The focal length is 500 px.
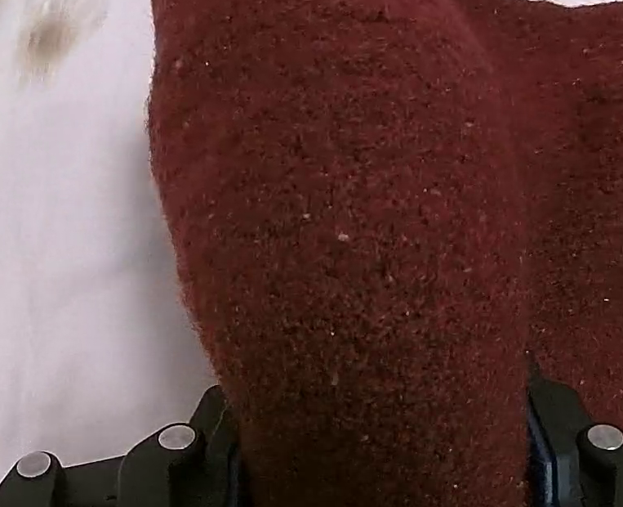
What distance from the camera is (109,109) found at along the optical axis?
22.4cm

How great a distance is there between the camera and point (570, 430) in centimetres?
8.0

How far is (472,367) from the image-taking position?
0.08 metres

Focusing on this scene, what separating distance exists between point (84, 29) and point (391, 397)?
25.6 cm

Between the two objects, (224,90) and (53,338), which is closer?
(224,90)

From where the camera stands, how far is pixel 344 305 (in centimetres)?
8.0

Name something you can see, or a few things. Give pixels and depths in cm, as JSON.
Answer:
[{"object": "dark red knit garment", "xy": [384, 190], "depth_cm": 8.4}]

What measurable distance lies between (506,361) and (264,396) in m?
0.04

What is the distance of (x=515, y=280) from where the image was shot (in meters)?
0.09

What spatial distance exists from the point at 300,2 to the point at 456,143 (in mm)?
41

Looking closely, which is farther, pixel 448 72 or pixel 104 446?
pixel 104 446

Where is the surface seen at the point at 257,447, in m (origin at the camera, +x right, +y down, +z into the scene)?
(-0.011, 0.035, 0.086)

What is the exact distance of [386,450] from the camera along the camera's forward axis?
3.06 inches

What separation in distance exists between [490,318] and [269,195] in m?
0.04

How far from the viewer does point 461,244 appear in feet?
0.28

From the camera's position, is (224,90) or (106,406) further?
(106,406)

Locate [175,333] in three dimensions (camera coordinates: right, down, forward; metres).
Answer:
(-0.056, 0.033, 0.198)

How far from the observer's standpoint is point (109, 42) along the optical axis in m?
0.24
